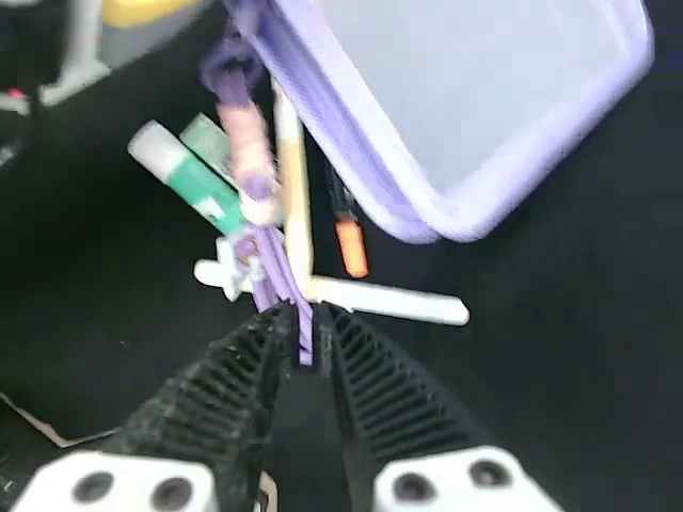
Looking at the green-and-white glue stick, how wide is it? About 1.8 centimetres across.
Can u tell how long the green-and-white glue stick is I'd guess 6.4 centimetres.
